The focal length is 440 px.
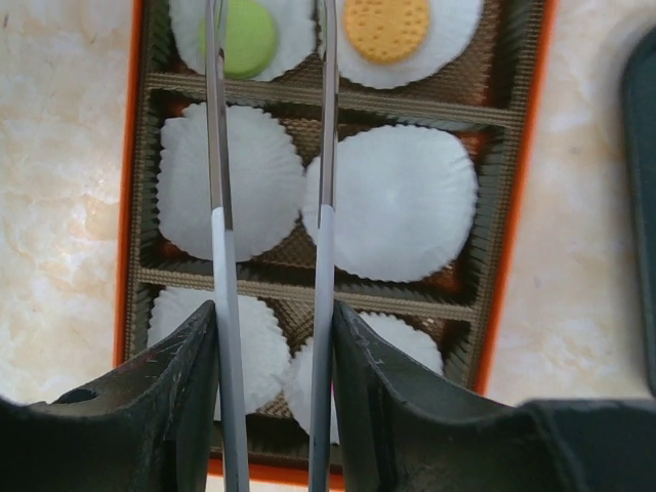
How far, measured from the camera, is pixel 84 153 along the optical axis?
26.8 centimetres

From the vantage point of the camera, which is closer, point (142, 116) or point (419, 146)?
point (142, 116)

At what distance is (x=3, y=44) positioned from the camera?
25.6 centimetres

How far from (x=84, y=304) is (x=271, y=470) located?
16.1 centimetres

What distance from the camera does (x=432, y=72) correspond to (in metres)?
0.260

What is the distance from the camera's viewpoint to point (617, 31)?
0.889 ft

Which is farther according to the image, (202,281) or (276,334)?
(276,334)

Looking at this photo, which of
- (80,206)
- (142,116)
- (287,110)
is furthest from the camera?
(80,206)

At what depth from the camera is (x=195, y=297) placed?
0.852ft

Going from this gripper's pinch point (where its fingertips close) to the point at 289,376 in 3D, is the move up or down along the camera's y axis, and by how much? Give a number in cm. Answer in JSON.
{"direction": "down", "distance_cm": 6.0}

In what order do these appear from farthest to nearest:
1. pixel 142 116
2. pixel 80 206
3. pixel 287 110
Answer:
pixel 80 206, pixel 287 110, pixel 142 116

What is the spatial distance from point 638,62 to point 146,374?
0.981 feet

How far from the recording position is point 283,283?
0.246 meters

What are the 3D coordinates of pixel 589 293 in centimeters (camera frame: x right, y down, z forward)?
(16.5, 3.0, 29.3)

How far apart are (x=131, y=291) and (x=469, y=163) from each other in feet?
0.672

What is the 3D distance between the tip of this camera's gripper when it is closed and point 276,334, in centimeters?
12.8

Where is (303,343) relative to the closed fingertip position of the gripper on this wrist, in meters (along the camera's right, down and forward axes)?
(0.002, 0.038, 0.122)

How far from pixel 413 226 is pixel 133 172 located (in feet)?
0.533

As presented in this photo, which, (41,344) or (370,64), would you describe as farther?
(41,344)

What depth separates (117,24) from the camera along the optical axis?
257 mm

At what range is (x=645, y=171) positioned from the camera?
11.14 inches

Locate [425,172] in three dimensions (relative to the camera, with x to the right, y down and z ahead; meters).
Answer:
(0.058, -0.044, 0.270)

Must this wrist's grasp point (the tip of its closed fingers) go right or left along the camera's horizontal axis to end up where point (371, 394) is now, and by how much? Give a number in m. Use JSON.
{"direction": "right", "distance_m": 0.025}

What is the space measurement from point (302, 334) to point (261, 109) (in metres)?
0.136

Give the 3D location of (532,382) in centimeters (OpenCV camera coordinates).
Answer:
(13.3, 9.0, 30.1)

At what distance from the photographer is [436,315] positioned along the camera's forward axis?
246 millimetres

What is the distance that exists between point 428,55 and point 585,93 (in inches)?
3.87
